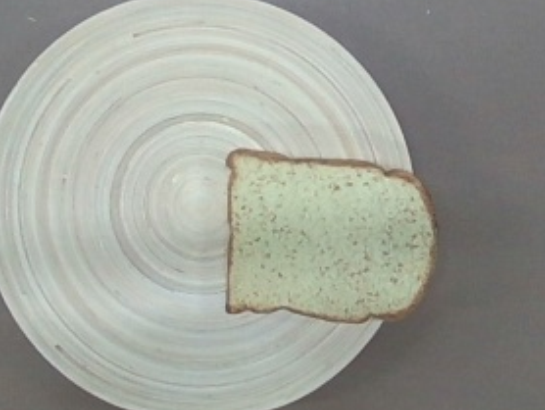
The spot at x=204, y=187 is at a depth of 21.5 in.
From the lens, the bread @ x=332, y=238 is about 20.3 in away.
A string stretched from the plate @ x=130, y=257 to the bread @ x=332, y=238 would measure 5.9 in.
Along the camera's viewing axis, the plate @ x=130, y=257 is 21.7 in out.
